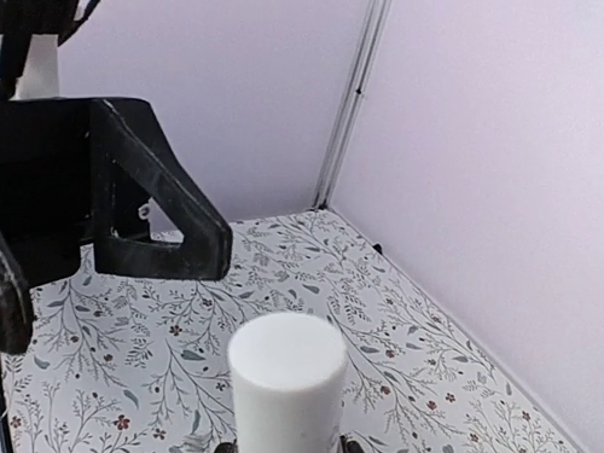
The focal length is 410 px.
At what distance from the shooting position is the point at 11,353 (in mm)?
62

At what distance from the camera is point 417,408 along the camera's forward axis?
52.3 centimetres

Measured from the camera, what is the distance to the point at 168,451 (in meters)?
0.388

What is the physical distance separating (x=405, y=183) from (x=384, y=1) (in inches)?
15.02

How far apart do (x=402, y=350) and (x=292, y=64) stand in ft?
1.823

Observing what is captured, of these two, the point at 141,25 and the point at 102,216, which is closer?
the point at 102,216

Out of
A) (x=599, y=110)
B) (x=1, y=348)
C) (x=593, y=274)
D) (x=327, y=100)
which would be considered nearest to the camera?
(x=1, y=348)

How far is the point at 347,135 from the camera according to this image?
910 mm

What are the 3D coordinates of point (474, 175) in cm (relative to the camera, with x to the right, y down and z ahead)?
(29.9, -9.0, 67.2)

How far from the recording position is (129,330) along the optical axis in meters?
0.517

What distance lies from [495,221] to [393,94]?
0.328 m

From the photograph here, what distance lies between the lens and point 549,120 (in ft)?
1.799

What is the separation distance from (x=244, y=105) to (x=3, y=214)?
671 millimetres

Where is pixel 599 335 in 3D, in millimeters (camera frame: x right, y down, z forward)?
(460, 159, 504)

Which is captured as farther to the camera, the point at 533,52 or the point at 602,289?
the point at 533,52

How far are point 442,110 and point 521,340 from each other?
1.404 ft

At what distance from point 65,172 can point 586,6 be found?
2.247 feet

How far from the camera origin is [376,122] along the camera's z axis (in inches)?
33.07

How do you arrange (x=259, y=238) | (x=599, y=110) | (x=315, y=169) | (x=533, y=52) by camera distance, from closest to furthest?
(x=599, y=110) < (x=533, y=52) < (x=259, y=238) < (x=315, y=169)

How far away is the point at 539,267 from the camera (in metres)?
0.589

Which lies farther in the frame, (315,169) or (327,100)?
(315,169)

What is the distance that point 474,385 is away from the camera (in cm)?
58.2

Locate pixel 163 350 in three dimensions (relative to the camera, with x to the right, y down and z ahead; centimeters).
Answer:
(-18.2, 16.3, 50.4)
